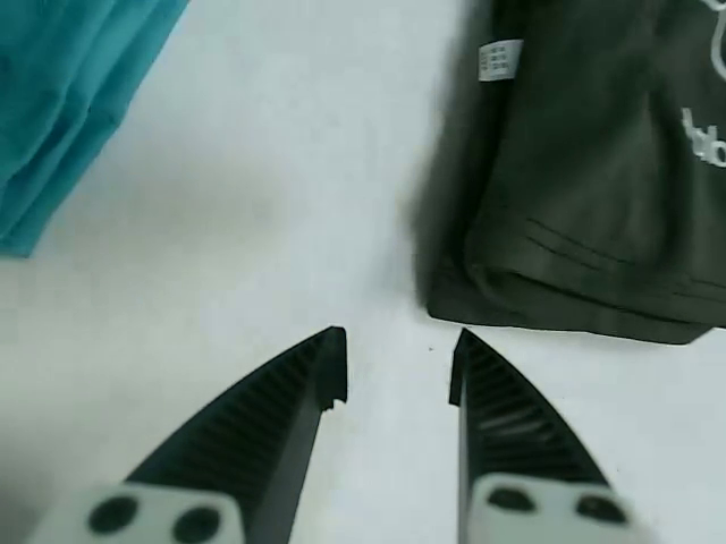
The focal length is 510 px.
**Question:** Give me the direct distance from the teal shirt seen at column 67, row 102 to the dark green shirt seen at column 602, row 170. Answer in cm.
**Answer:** Around 17.8cm.

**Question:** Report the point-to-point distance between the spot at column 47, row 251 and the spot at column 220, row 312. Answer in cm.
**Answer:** They're about 5.6cm apart.

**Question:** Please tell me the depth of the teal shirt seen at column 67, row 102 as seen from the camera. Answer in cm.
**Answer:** 16.0cm or so.

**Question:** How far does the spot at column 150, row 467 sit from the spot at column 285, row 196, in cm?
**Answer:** Looks like 11.8cm.

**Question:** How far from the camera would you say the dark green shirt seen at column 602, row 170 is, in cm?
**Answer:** It's about 18.1cm away.

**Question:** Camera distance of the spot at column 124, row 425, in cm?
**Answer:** It's roughly 16.8cm from the lens.

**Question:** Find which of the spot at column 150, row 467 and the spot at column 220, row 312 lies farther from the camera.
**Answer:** The spot at column 220, row 312 lies farther out.

